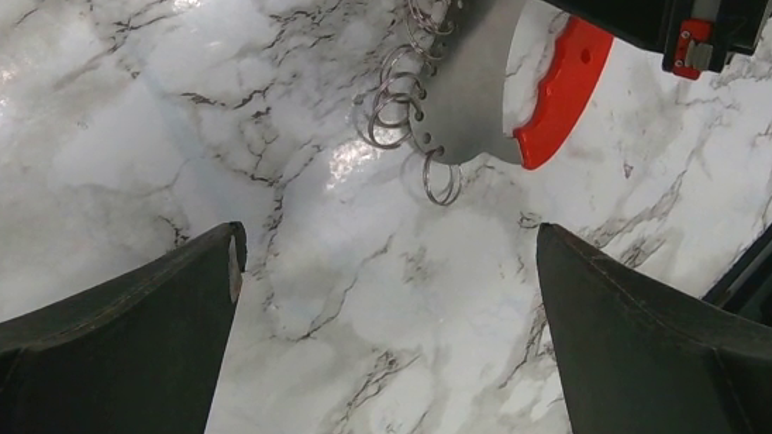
[request] Estimate how far from the lens the red curved plastic tag near (567, 89) is. Roughly is fine. Reply in plain English.
[reply] The red curved plastic tag near (567, 89) sits about 25cm away.
[request] how much do we shift the wrist sideways to center the fingers on the red curved plastic tag near (567, 89)
Roughly is fine. Reply in plain English.
[reply] Estimate: 8cm right.
